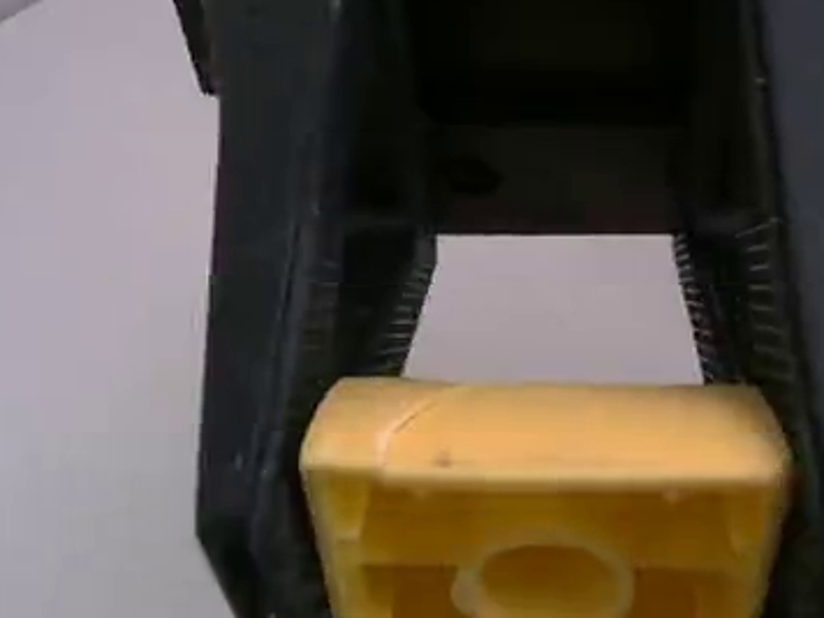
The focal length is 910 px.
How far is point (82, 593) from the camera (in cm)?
28.1
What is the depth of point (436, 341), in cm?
39.7
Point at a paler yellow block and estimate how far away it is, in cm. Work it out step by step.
Position in the image: (549, 552)
Opposite edges: (325, 572), (767, 572)
Span in pixels = 767 − 325 = 442 px
Real span ≈ 3.0 cm
Depth = focal length × real span ÷ span in pixels = 910 × 3.0 ÷ 442 = 6.2 cm
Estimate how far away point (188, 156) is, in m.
0.452
